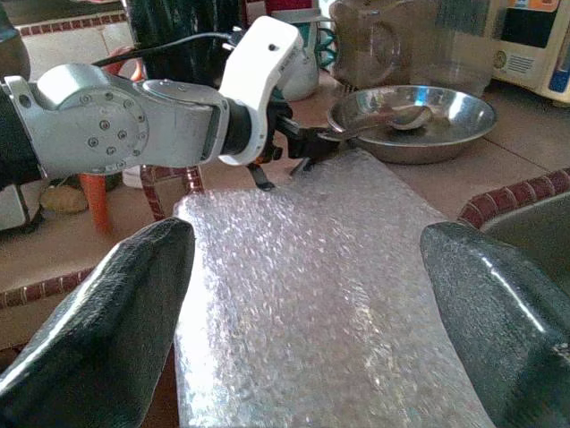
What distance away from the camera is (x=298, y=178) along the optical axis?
0.310 meters

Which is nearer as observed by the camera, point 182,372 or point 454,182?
point 182,372

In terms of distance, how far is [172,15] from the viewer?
0.421 meters

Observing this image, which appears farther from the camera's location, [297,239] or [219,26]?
[219,26]

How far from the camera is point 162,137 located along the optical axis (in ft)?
0.782

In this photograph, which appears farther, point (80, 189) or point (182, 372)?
point (80, 189)

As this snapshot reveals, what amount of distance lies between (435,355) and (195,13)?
43.7cm

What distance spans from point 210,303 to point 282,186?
0.123 m

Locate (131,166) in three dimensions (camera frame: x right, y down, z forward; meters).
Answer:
(-0.101, -0.031, 0.233)

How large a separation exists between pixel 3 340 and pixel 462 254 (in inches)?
20.23

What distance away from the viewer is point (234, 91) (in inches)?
11.29

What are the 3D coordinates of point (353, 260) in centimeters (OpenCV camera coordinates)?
(4.2, 2.9, 22.4)

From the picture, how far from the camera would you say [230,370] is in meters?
0.181

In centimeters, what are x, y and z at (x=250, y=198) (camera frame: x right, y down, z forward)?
(-2.9, -1.3, 29.5)

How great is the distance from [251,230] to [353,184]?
92 mm

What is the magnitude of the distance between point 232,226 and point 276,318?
3.65 inches

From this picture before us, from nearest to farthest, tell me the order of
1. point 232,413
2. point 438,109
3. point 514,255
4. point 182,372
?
point 514,255, point 232,413, point 182,372, point 438,109

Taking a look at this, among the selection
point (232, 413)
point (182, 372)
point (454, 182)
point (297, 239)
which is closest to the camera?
point (232, 413)

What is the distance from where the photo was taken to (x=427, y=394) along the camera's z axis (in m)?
0.154

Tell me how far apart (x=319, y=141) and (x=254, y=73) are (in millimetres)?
81

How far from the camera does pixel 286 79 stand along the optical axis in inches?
11.63

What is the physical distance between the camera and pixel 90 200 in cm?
45.6

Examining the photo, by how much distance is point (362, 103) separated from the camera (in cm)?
42.2
